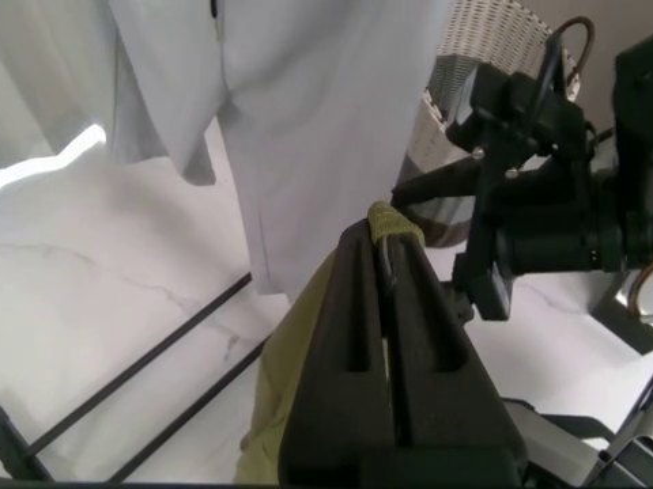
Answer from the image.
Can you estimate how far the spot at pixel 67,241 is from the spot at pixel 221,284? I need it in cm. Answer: 37.1
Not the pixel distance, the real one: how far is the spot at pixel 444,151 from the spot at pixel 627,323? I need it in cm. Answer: 67.6
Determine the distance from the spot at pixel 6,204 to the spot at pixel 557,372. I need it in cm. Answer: 133.2
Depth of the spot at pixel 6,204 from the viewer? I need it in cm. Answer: 105.3
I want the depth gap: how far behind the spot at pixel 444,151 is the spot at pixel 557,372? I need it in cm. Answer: 24.9
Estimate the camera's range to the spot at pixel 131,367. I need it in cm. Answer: 87.4
